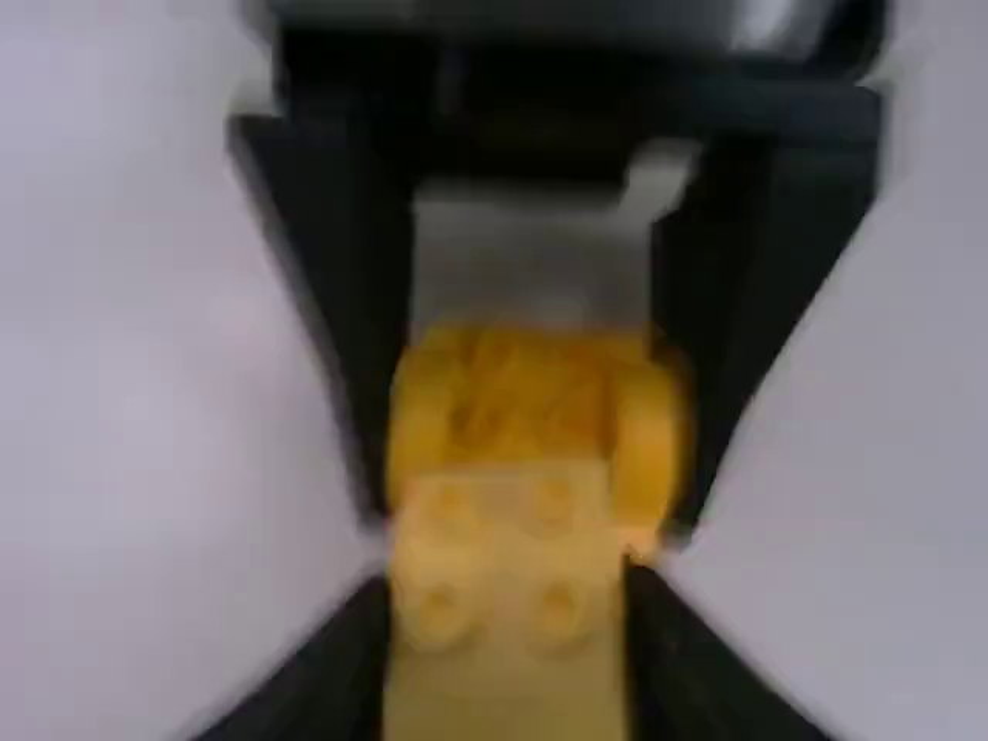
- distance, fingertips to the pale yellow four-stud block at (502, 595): 0.4 inches
